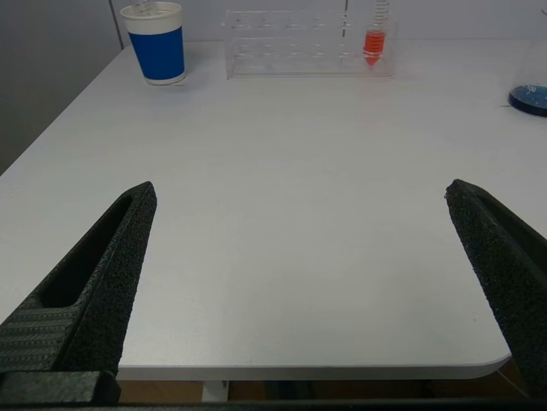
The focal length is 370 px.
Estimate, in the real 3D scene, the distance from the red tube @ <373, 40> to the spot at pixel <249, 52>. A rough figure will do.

Around 18 cm

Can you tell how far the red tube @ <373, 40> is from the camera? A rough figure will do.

Around 50 cm

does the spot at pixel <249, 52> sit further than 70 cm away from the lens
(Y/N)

N

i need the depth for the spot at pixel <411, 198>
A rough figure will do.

Around 32 cm

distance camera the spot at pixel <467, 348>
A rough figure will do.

Around 22 cm

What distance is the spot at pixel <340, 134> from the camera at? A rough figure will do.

Around 41 cm

